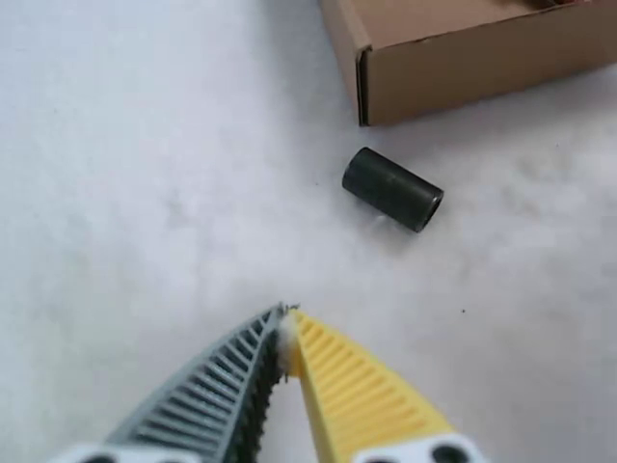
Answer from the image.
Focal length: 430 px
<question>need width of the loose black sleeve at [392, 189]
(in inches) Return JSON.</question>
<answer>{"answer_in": 0.7}</answer>
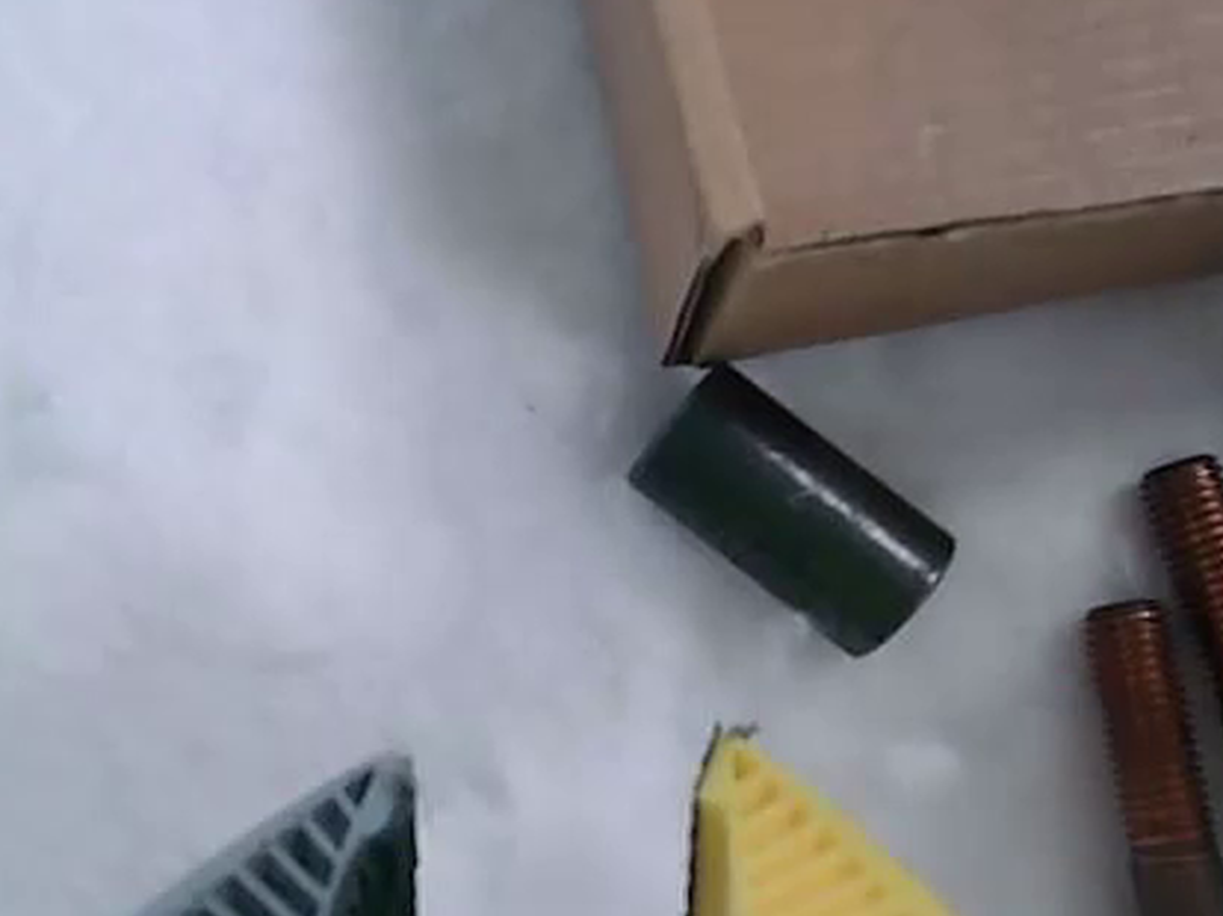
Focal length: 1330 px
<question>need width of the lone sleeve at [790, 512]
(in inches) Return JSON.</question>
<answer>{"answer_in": 0.7}</answer>
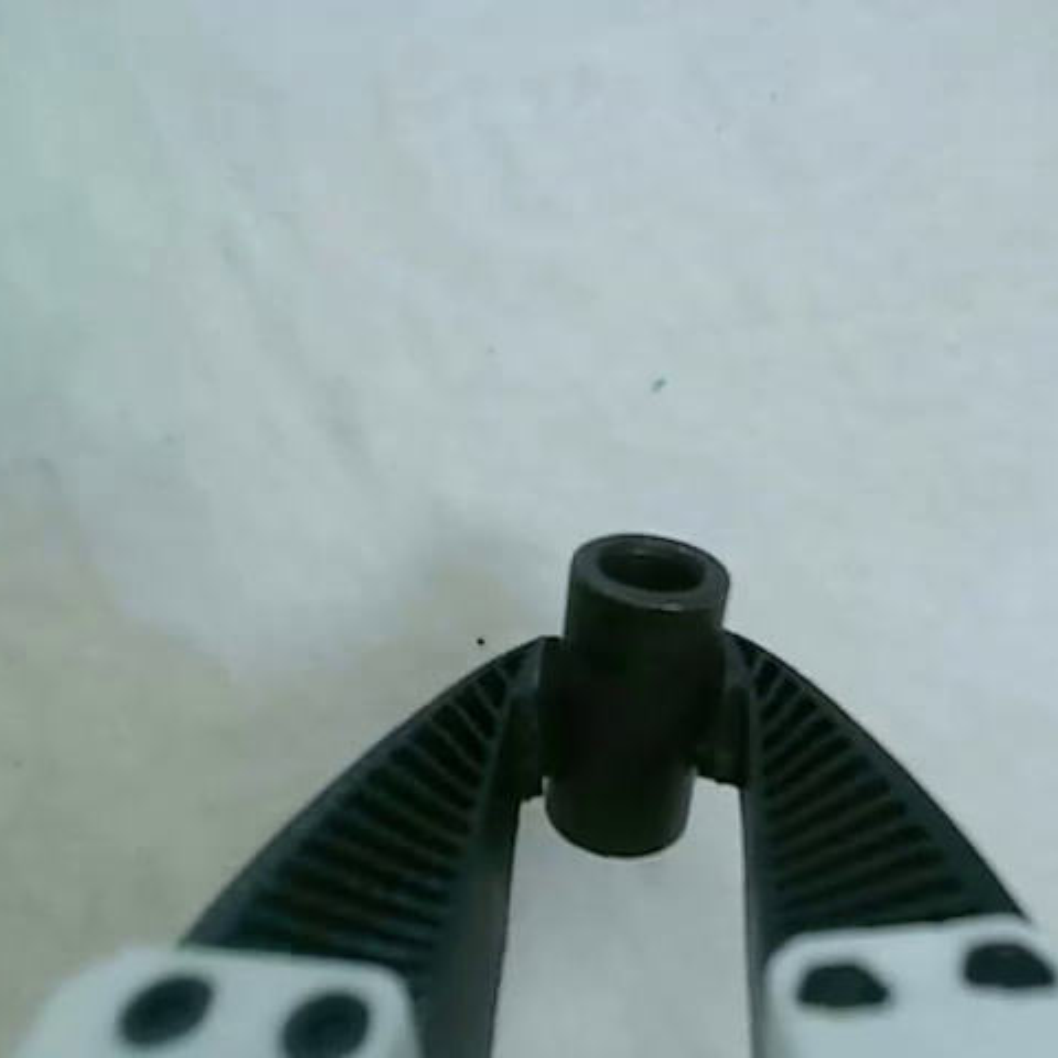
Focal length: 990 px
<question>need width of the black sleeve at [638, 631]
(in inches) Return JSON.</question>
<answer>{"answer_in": 1.0}</answer>
